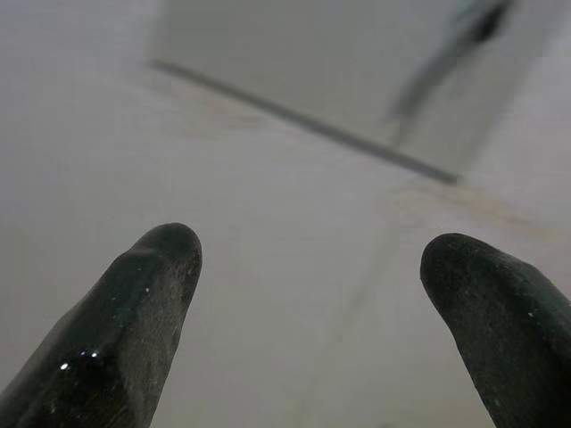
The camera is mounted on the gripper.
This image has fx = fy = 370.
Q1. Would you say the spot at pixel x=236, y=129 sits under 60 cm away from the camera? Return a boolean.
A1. True

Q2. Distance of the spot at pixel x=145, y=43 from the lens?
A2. Around 30.4 cm.

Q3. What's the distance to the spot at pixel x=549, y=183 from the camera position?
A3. Its depth is about 35.7 cm.

